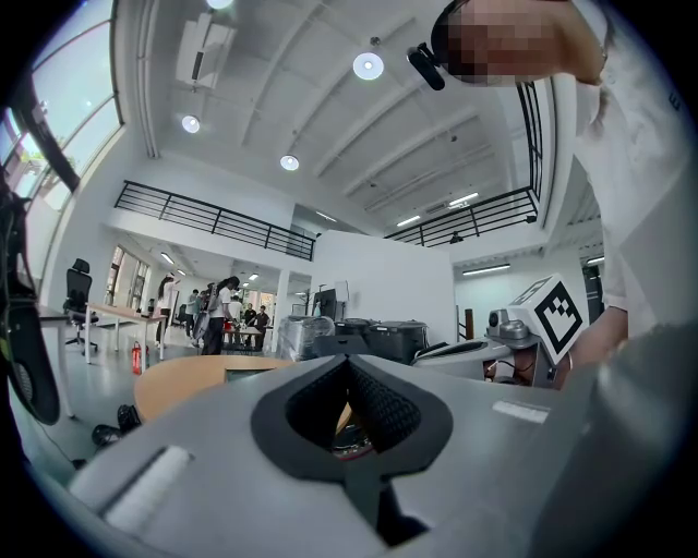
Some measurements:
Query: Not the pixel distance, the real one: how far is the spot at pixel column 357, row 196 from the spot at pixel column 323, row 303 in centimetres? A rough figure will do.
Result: 516 cm
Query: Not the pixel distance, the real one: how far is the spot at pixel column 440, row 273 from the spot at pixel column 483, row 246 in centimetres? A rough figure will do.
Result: 209 cm
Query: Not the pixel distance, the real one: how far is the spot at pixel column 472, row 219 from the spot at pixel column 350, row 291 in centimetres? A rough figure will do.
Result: 327 cm
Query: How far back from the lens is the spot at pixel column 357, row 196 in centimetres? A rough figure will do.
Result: 663 cm
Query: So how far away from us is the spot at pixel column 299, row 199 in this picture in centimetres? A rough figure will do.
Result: 523 cm
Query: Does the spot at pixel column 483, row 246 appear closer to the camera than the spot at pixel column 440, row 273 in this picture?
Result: nope
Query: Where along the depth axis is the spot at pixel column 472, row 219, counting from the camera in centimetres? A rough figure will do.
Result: 316 cm
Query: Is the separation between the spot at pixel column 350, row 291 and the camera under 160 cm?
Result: nope
